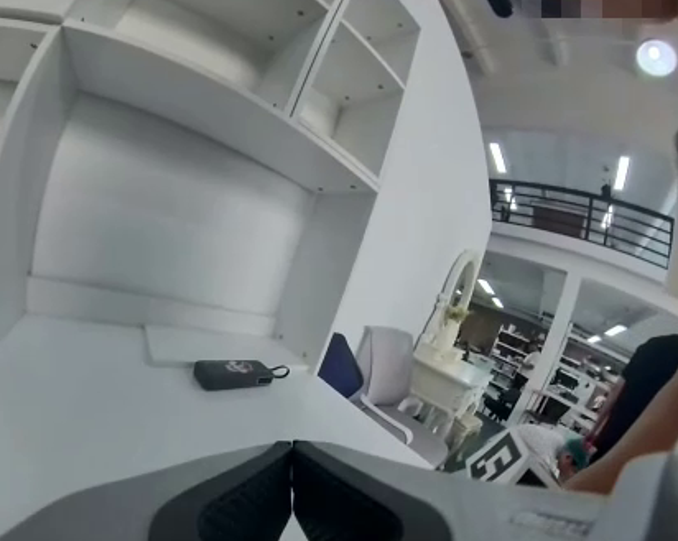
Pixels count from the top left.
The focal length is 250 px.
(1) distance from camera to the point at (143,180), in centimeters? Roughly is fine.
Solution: Approximately 46 centimeters
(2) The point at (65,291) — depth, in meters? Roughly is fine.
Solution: Approximately 0.35 meters
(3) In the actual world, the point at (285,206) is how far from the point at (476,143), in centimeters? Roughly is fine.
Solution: Approximately 174 centimeters
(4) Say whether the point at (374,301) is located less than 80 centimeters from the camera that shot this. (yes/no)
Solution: No
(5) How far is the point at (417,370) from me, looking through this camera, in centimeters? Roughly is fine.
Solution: Approximately 149 centimeters
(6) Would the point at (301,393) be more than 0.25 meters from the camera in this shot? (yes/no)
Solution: Yes
